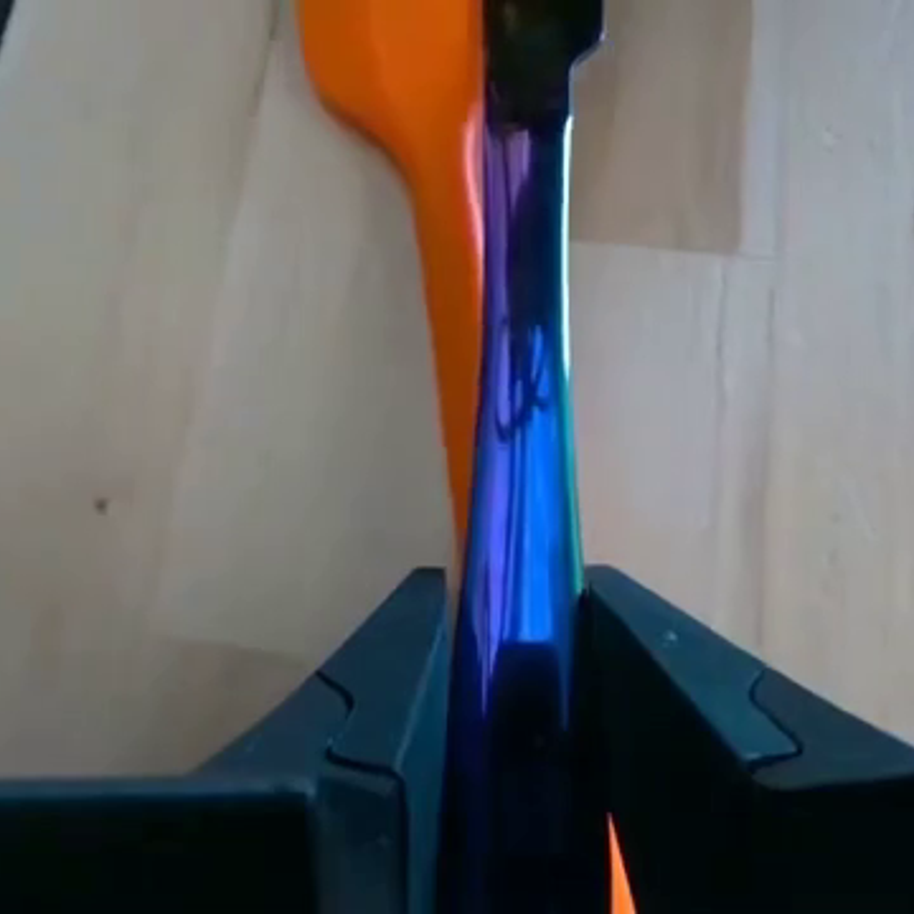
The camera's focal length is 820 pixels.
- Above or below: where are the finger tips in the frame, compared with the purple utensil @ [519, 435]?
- Below
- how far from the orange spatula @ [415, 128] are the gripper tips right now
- About 6.8 centimetres
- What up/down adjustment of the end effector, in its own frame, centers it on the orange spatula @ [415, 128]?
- Up: 5.9 centimetres
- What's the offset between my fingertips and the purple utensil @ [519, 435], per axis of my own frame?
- Left: 0.1 centimetres, up: 2.4 centimetres, back: 0.3 centimetres
